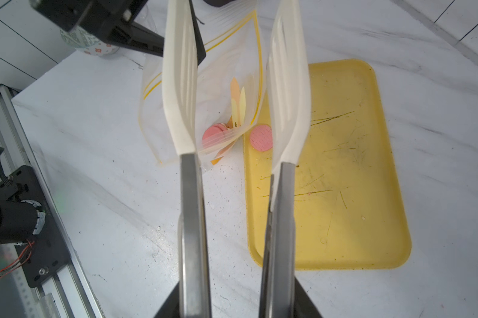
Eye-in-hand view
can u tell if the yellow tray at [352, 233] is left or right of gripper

right

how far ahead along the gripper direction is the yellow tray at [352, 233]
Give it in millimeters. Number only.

160

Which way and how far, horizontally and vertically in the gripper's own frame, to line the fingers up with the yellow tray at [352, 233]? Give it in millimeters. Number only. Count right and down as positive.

164, 119

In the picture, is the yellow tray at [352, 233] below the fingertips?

no

